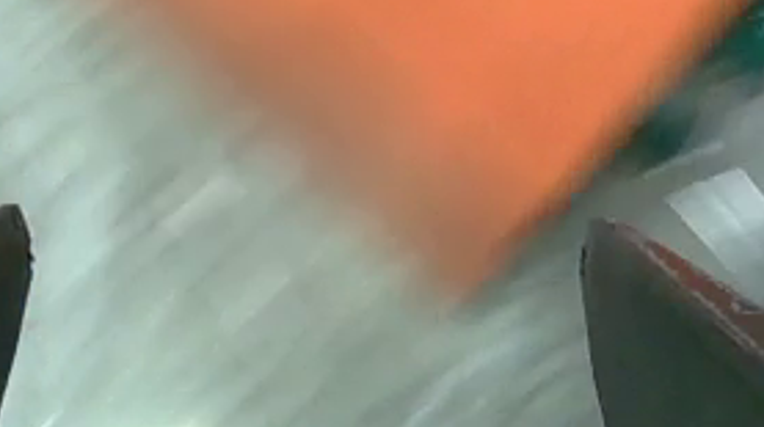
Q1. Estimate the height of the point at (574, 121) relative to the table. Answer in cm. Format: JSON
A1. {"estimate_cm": 15}

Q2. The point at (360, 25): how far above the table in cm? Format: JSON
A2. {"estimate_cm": 15}

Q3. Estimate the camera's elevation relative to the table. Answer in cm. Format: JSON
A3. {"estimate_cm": 40}

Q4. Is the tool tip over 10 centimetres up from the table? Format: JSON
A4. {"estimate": true}

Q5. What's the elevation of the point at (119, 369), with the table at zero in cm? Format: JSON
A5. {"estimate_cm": 0}

